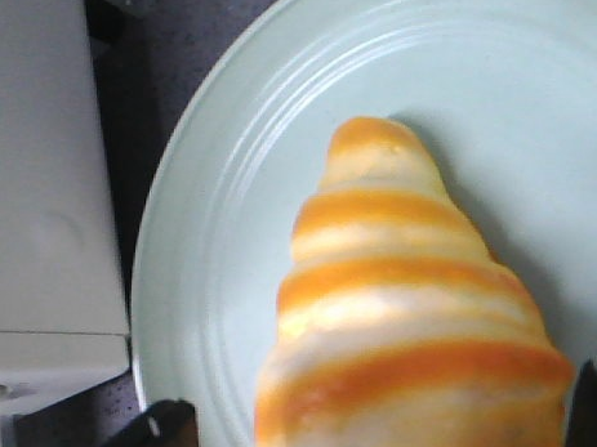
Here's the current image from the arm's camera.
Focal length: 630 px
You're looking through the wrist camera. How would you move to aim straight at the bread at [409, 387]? Right by 6 millimeters / up by 2 millimeters
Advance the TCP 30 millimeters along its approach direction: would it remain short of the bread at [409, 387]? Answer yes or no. No
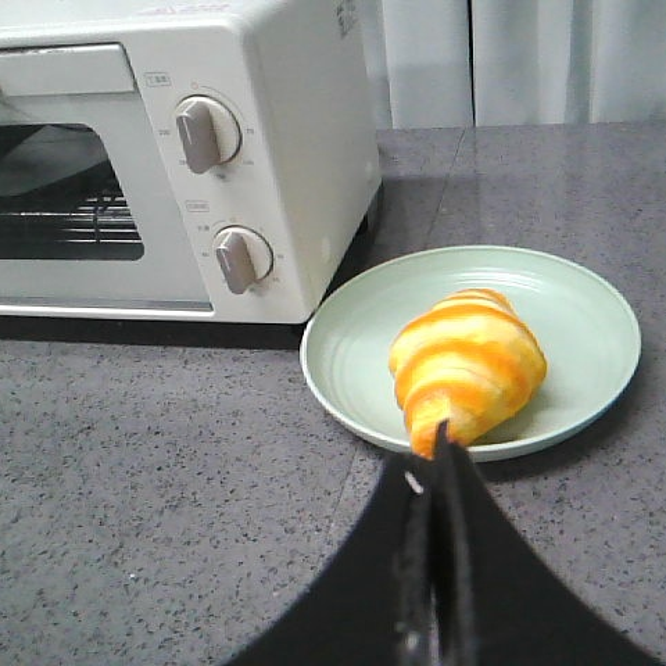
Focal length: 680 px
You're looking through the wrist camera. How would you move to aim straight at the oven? Left by 144 millimeters / up by 23 millimeters
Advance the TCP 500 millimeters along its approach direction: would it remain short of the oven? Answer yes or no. No
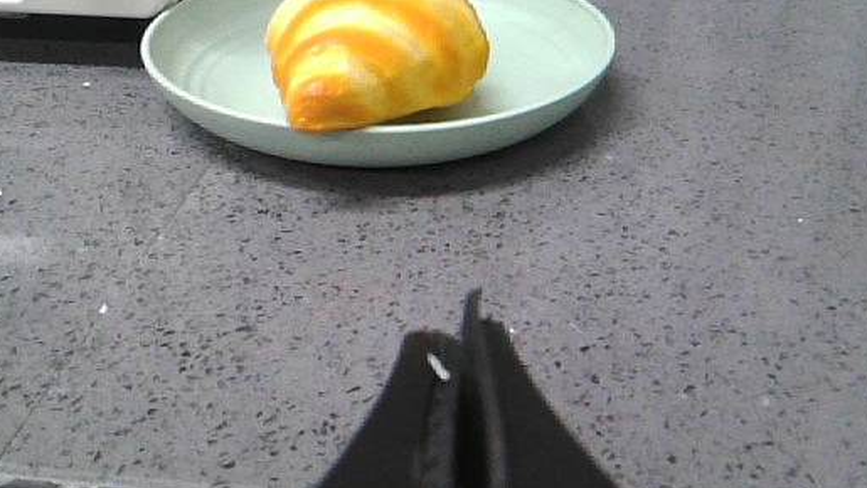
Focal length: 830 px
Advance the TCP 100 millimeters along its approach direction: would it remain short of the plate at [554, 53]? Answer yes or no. Yes
